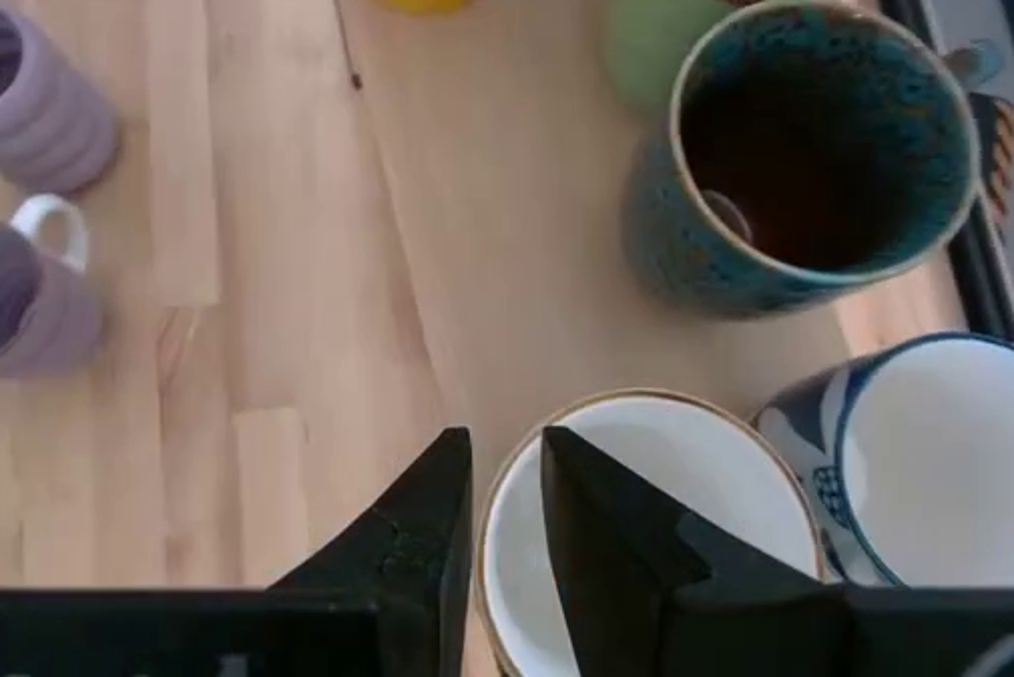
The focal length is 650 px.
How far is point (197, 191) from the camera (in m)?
0.468
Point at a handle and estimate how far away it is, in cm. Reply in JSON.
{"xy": [43, 205], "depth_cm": 37.9}
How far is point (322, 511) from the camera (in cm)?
42.9
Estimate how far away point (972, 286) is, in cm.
45.6
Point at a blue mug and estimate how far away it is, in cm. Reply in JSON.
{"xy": [806, 171], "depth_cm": 26.6}
